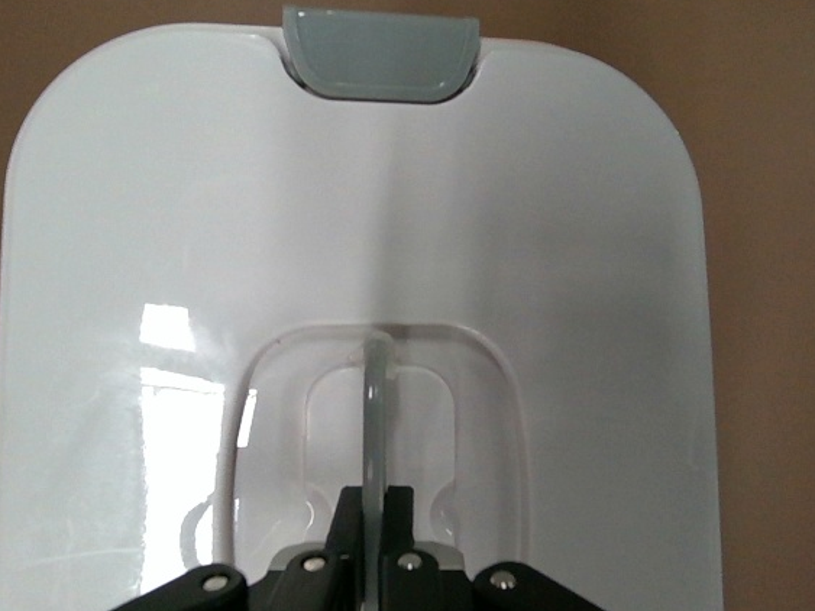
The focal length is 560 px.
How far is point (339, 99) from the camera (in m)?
0.188
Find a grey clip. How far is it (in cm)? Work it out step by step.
Position in the image: (349, 55)
Endpoints: (288, 50), (473, 63)
Size in pixels = sqrt((473 - 288)**2 + (63 - 50)**2) = 185 px
Physical size ~ 6.1 cm
Depth = focal length * physical size / size in pixels = 560 * 6.1 / 185 = 18.5 cm
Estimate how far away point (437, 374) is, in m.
0.194
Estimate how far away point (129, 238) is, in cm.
18.2
